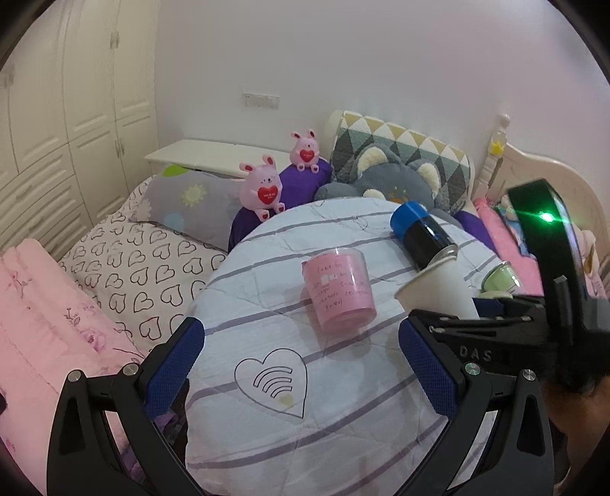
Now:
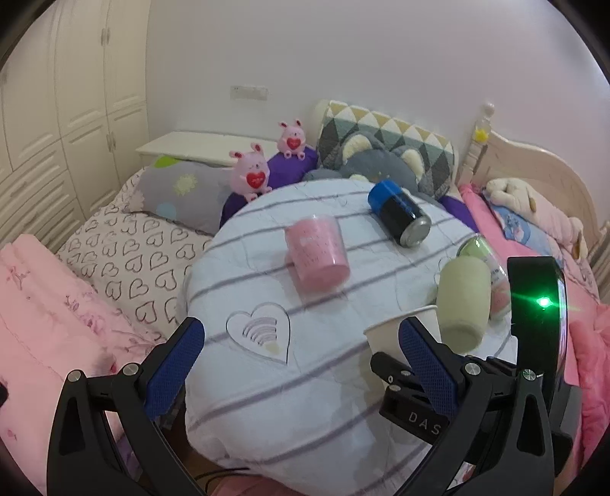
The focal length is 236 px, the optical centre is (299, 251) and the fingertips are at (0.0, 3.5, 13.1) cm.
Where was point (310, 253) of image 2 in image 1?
[332, 294]
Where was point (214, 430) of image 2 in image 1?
[219, 478]
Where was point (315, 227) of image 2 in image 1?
[337, 263]
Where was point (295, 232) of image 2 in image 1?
[315, 267]
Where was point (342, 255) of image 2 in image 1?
[368, 294]
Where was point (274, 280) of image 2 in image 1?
[289, 320]
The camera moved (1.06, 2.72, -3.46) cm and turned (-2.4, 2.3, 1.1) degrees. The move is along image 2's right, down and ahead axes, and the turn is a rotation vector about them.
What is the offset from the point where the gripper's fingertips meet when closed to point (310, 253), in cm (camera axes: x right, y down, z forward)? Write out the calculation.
Same point in image 1: (332, 294)
Lens distortion: small
With the camera's turn undone = (332, 294) rotated by (2.4, -2.3, -1.1) degrees = (323, 283)
Disparity in y = 283 - 253 = 30 px
Pixels from centre = 283 - 251 = 32 px
Depth = (focal length × move down - pixels from centre × move ahead) / disparity = (236 × 2.72 - 32 × (-3.46)) / 30 = (641.92 - (-110.72)) / 30 = 752.64 / 30 = 25.1 cm
Right of the camera = (x - centre x) × depth / focal length = (310 - 299) × 25.1 / 236 = 1.2 cm
Down from the camera = (y - centre y) × depth / focal length = (253 - 251) × 25.1 / 236 = 0.2 cm
From the fingertips = (right, down, depth) - fingertips = (1.2, 0.2, 25.1) - (0.0, 3.5, 13.1) = (1.2, -3.3, 12.0) cm
Between the fingers? no
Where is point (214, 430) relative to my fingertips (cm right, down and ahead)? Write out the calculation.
Same point in image 1: (219, 478)
Lens distortion: too large to triangulate
Depth by eye ≈ 14.8 cm
Right of the camera ≈ -7.3 cm
Down from the camera ≈ 15.4 cm
From the fingertips = (right, down, depth) - fingertips = (-7.3, 15.4, 14.8) - (0.0, 3.5, 13.1) = (-7.3, 11.9, 1.7) cm
Between the fingers? no
